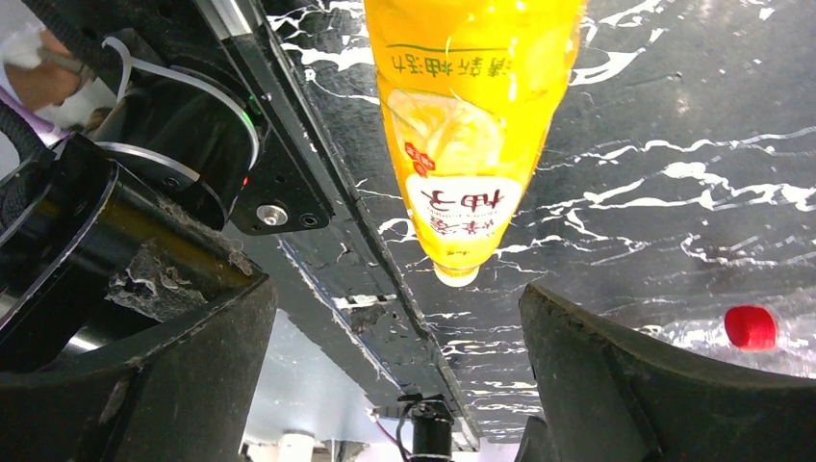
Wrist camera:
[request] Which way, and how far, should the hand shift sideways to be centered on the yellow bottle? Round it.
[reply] Estimate: 2 centimetres right.
